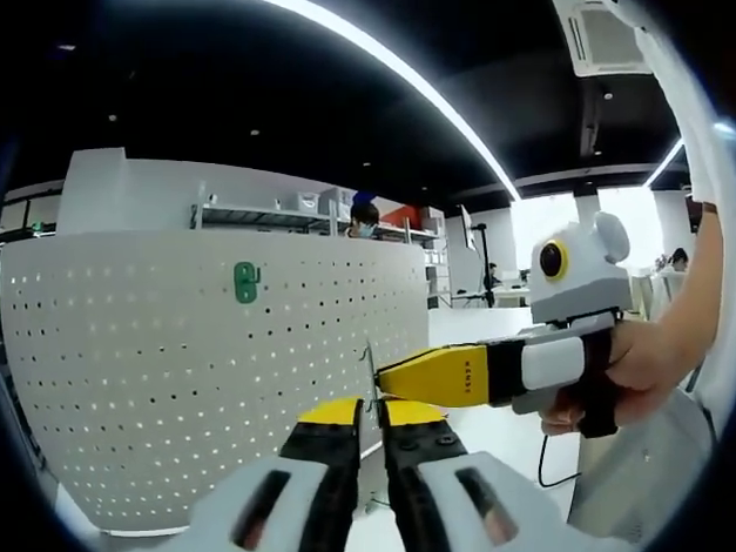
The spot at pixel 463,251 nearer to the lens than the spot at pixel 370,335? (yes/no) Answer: No.
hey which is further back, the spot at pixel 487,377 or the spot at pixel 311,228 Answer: spot at pixel 311,228
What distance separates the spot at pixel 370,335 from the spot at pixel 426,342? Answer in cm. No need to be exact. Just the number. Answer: 18
